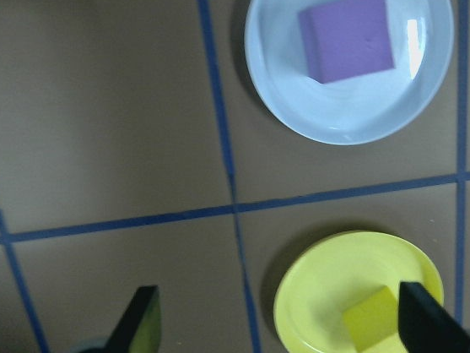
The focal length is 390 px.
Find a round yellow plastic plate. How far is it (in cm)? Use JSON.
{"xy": [345, 268], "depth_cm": 42.7}
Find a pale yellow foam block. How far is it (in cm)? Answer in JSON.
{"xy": [370, 321], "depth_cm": 42.1}
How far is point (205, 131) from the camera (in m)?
0.380
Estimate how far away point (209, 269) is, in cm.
42.2
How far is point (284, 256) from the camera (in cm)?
42.2
